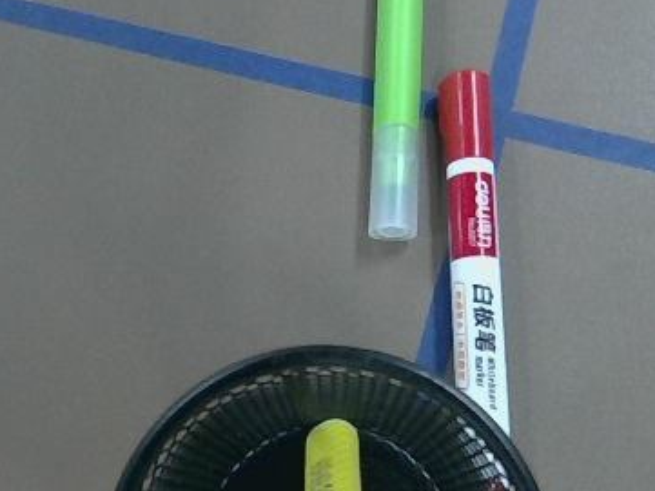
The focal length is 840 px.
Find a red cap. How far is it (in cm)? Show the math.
Location: (463, 95)
Edge pixels: (440, 118), (490, 113)
Size in pixels = √((490 - 440)² + (118 - 113)²) = 50 px
True size ≈ 1.6 cm
Distance = focal length × true size / size in pixels = 840 × 1.6 / 50 = 26.9 cm
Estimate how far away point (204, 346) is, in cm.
27.6
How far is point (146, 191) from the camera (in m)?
0.288
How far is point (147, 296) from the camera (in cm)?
28.0
